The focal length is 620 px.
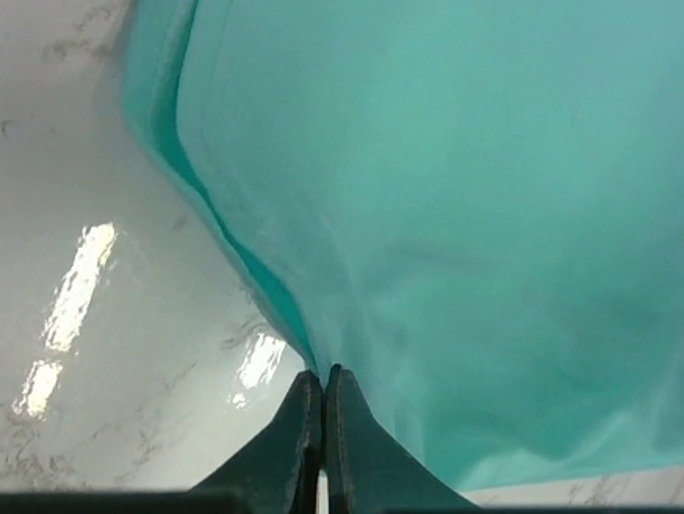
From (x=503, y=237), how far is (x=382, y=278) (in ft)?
0.228

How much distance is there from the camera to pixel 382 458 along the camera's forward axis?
0.088m

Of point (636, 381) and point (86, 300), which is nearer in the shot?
point (86, 300)

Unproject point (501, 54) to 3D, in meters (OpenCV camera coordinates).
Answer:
(0.062, -0.078, 0.245)

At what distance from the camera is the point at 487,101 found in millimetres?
250

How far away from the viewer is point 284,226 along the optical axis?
8.24 inches

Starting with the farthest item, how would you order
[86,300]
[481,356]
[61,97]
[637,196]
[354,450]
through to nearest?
[637,196] → [481,356] → [86,300] → [61,97] → [354,450]

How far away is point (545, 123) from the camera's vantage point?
27.4cm

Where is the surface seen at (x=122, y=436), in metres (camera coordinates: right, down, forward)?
(-0.078, 0.064, 0.212)

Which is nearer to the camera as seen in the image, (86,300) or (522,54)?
(86,300)

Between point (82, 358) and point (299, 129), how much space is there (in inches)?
4.09

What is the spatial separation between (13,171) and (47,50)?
33mm

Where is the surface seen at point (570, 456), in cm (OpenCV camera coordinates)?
(11.6, 10.1, 30.4)

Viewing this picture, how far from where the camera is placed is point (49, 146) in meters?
0.167

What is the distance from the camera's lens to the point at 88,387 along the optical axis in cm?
19.9

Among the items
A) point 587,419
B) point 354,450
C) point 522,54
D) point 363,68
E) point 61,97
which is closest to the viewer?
point 354,450

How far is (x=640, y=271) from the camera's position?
34.7 cm

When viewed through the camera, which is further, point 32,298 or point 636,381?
point 636,381

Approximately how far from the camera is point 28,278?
0.176 m

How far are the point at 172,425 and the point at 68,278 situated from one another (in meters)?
0.072

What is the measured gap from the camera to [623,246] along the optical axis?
335mm

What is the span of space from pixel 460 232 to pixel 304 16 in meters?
0.114

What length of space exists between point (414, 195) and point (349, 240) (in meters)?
0.034
